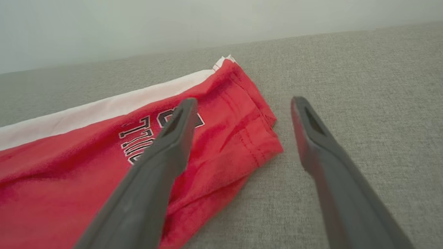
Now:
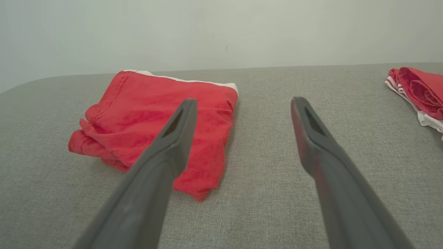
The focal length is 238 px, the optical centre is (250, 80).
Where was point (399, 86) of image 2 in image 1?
out of view
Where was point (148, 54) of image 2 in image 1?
[73, 14]
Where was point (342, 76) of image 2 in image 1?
[378, 64]
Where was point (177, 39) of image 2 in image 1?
out of view
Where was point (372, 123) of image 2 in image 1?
out of view
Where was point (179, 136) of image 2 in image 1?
on the gripper
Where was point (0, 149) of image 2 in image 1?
out of view
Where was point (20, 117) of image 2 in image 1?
out of view
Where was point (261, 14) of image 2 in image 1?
out of view
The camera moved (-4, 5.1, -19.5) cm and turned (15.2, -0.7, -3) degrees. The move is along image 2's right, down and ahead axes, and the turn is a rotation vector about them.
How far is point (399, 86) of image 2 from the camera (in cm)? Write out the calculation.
Match in image 1: out of view, so can't triangulate
Depth: about 31.5 cm
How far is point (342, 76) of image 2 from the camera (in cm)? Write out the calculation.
Match in image 1: (378, 64)
Lens distortion: small
With the camera's turn undone = (378, 64) rotated by (-15.2, 0.7, 3) degrees = (384, 135)
Shift in y = 135 - 76 = 59 px
Pixels from centre = 135 - 80 = 55 px
Depth = (focal length * move down - pixels from centre * move ahead) / shift = (238 * 5.1 - 55 * (-19.5)) / 59 = (1213.8 - (-1072.5)) / 59 = 2286.3 / 59 = 38.8 cm
